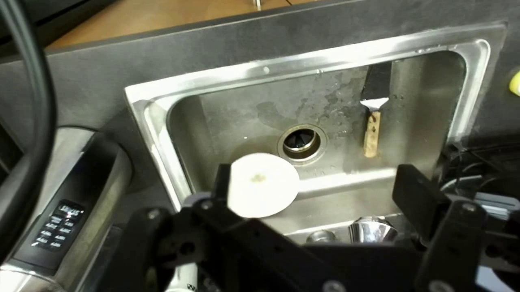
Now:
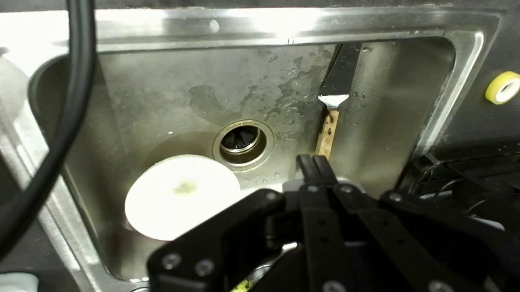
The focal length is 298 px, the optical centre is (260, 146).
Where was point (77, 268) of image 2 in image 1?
hidden
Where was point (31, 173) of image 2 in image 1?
[166, 167]
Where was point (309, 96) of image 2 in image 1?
[352, 102]
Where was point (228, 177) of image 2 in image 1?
[289, 171]
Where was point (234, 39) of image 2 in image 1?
[280, 75]
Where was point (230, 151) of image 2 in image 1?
[292, 149]
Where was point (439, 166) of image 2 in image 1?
[465, 153]
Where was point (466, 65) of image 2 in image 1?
[479, 68]
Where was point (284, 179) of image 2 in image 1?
[339, 171]
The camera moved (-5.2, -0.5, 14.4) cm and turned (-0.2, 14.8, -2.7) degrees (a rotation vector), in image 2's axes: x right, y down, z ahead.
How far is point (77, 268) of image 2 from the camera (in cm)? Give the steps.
Match in image 1: hidden, so can't triangulate
Depth by eye ≈ 39.0 cm
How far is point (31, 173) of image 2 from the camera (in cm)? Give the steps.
Match in image 1: (166, 167)
Lens distortion: small
With the camera's turn undone = (166, 167) rotated by (0.2, -14.8, 2.7) degrees = (71, 162)
Parallax in x = 71 - 31 = 40 px
Pixels from centre = 71 - 260 = -189 px
Depth = (focal length · move right - pixels from centre · move ahead) / parallax = (298 · (-5.2) - (-189) · 14.4) / 40 = (-1549.6 - (-2721.6)) / 40 = 1172 / 40 = 29.3 cm
